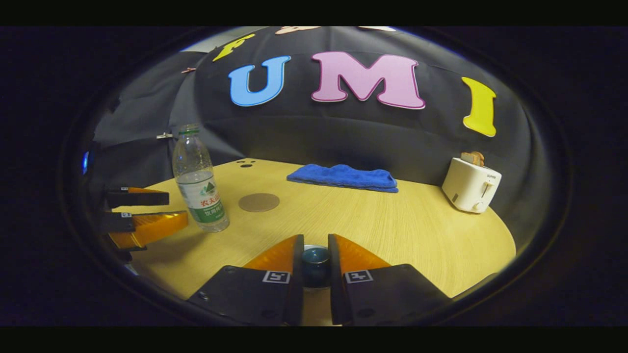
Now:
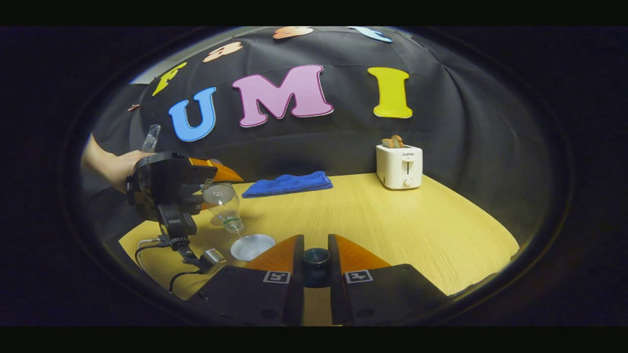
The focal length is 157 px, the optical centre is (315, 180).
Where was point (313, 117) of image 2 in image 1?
[400, 109]
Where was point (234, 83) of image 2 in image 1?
[315, 55]
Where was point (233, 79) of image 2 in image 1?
[313, 52]
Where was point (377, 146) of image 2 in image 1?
[454, 158]
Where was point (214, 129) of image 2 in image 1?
[277, 97]
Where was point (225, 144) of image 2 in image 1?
[286, 116]
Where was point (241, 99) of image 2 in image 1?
[320, 71]
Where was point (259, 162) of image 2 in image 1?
[321, 144]
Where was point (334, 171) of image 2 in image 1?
[399, 174]
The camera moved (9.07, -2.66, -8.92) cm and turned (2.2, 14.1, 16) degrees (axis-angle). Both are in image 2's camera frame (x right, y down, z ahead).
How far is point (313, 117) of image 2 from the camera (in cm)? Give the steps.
Match in image 1: (400, 109)
Lens distortion: too large to triangulate
Depth by eye ≈ 57.6 cm
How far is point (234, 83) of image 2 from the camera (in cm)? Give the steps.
Match in image 1: (315, 55)
Lens distortion: too large to triangulate
Depth by eye ≈ 50.5 cm
